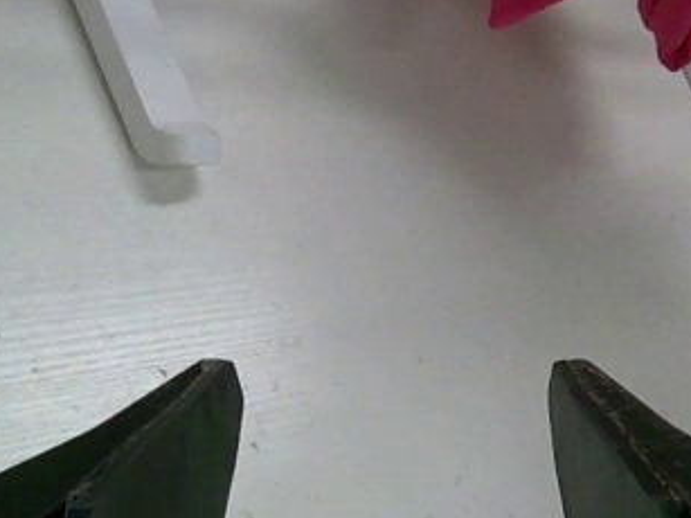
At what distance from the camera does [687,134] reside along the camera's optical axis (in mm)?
672

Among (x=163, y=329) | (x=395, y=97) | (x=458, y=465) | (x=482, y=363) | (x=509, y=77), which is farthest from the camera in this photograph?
(x=509, y=77)

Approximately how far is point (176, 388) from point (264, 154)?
1.088 ft

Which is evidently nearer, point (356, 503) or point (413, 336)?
point (356, 503)

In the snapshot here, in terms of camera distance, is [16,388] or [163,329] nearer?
[16,388]

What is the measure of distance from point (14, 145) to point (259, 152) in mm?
117

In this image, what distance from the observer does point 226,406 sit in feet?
0.46

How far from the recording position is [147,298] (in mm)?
386

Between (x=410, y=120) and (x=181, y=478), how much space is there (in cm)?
42.4

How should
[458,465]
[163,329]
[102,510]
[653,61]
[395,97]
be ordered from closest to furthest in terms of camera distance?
1. [102,510]
2. [163,329]
3. [458,465]
4. [395,97]
5. [653,61]

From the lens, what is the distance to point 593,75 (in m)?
0.64

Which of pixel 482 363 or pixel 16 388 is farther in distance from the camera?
pixel 482 363

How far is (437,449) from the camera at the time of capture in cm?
42.0

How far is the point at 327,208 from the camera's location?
0.46 meters

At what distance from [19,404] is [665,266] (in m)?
0.42

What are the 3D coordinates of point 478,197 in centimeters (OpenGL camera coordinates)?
(7.9, 3.7, -51.9)

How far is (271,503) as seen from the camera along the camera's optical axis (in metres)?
0.37

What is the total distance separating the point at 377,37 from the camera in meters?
0.54

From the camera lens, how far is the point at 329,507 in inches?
14.94

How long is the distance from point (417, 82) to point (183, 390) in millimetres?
436

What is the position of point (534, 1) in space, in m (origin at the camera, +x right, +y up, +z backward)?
(0.104, 0.141, -0.477)

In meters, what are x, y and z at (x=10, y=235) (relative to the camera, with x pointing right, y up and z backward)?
(-0.135, 0.009, -0.369)

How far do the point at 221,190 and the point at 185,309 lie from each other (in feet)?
0.22
